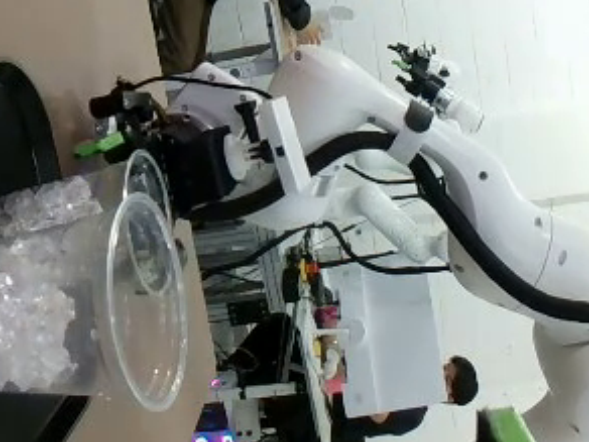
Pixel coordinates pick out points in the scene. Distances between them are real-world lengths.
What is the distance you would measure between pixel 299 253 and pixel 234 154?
217.7cm

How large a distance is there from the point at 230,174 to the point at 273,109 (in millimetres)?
65

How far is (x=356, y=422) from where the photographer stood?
324.3cm

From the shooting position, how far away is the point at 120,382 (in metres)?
0.276

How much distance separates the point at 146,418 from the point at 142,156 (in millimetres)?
303

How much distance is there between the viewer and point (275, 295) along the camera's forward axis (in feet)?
8.461

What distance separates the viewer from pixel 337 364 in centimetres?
289.1

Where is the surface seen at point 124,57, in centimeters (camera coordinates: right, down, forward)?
(-18.2, -17.7, 75.4)

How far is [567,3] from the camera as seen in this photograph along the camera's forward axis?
377.6 cm

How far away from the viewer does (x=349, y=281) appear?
110.69 inches

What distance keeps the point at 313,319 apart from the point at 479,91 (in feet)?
6.120

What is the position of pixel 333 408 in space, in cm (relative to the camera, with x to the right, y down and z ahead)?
(17.4, 81.3, 307.7)

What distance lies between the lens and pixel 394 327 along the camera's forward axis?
265.8cm

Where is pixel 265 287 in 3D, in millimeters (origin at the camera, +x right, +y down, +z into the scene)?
(-104, 238, 2591)

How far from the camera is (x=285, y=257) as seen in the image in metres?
2.683

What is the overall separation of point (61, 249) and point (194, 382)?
64.4 cm

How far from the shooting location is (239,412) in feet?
9.543
